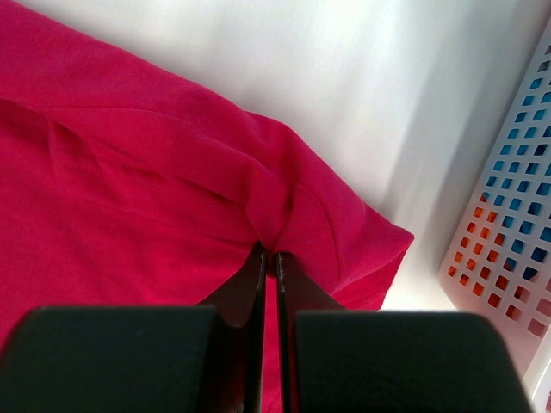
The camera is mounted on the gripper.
depth at the spot at column 204, row 229 - 17.1 cm
viewer distance to the spot at column 148, row 281 - 18.1 cm
3D dist the spot at column 148, row 281 to the spot at column 204, row 229 - 4.5 cm
the spot at column 122, row 193 distance to camera - 16.4 cm
